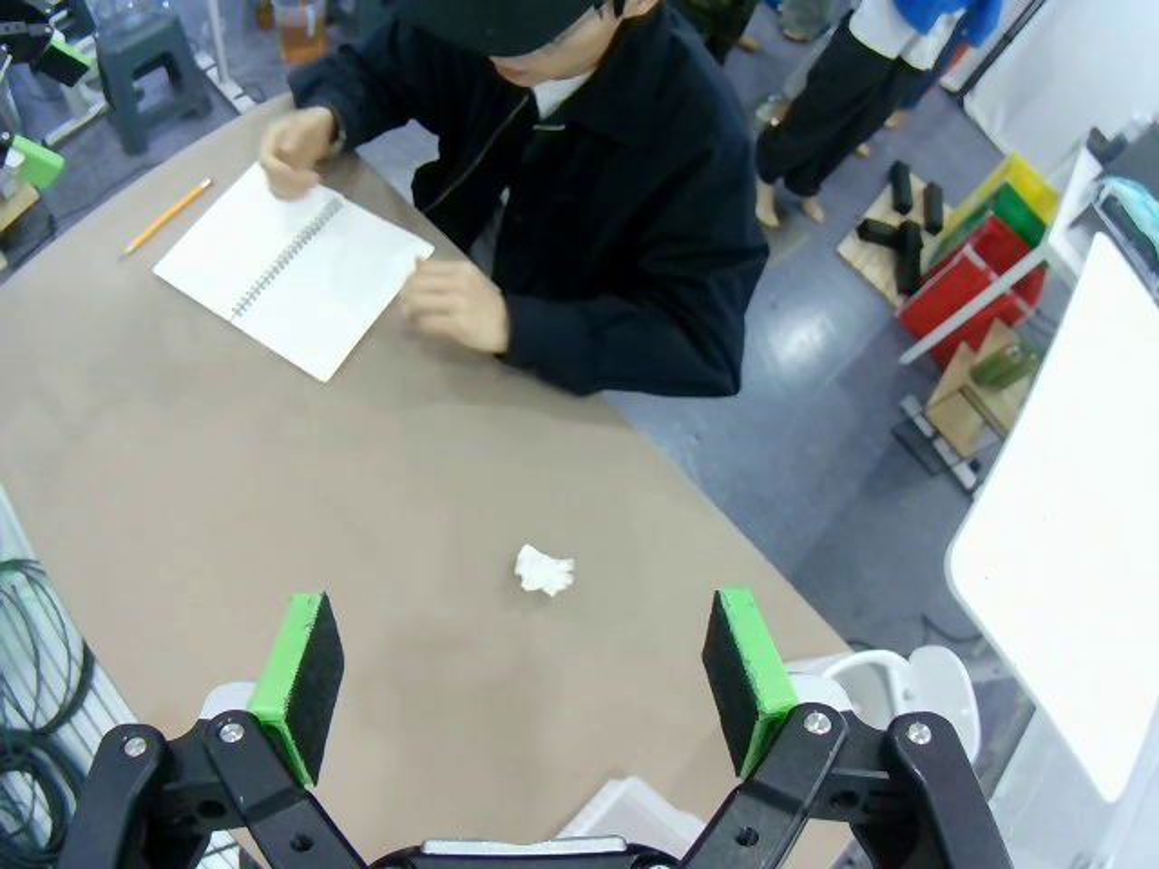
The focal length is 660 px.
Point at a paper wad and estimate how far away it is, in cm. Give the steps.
Position in the image: (544, 571)
Edges: (514, 563), (571, 582)
Size in pixels = sqrt((571 - 514)^2 + (582 - 563)^2) = 60 px
True size: about 5.8 cm
Depth = focal length * true size / size in pixels = 660 * 5.8 / 60 = 63.8 cm
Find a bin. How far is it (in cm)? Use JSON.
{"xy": [906, 679], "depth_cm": 53.5}
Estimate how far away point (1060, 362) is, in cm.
95.6
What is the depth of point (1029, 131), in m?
2.75
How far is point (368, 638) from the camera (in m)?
0.58
